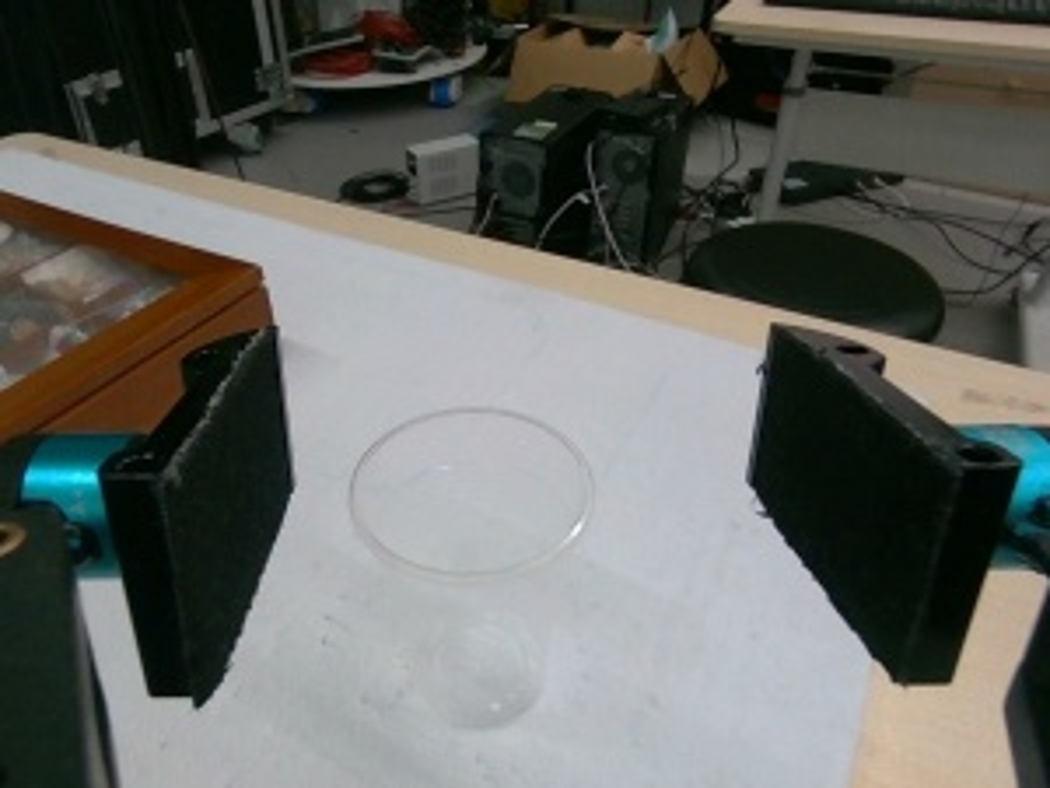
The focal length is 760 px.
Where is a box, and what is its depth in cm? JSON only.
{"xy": [572, 54], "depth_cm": 245.1}
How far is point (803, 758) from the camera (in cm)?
25.0
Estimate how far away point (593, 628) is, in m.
0.291
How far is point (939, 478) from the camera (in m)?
0.073
